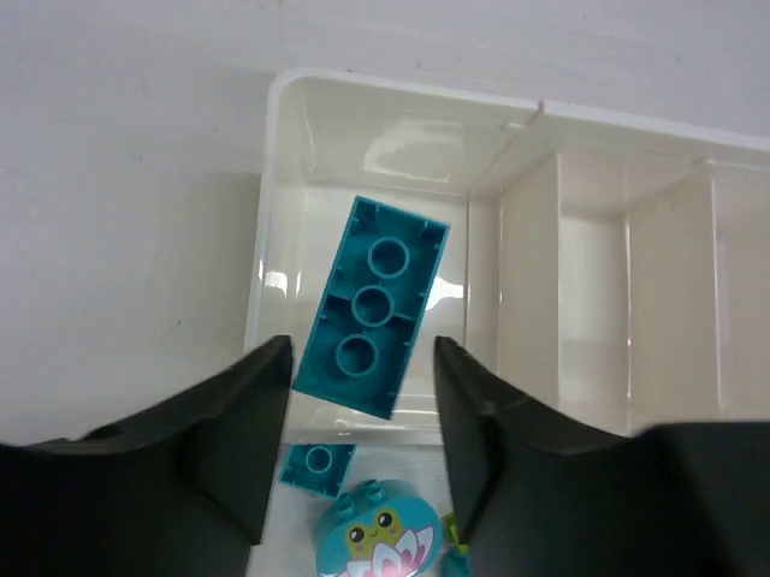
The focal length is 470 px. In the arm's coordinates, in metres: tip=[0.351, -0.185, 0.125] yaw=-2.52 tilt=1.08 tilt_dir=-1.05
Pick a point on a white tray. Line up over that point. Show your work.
White tray: at (603, 279)
Going straight down, the gripper lands at: (369, 346)
Offset right in the picture ≈ 0.162 m
Offset up in the picture ≈ 0.050 m
Picture right, in the arm's axes = (cos(yaw), sin(yaw)) = (cos(-2.52), sin(-2.52)) = (-0.813, -0.582)
Picture up, in the arm's axes = (-sin(yaw), cos(yaw)) = (0.582, -0.813)
Move = offset right × picture right + offset up × picture up = 0.162 × (-0.813, -0.582) + 0.050 × (0.582, -0.813) = (-0.103, -0.135) m
Target = tip + move = (0.351, -0.185) + (-0.103, -0.135) = (0.248, -0.320) m
Distance to move = √((-0.103)² + (-0.135)²) = 0.170 m
Lined up to begin with (within 0.02 m)? 0.170 ≥ 0.02, so no
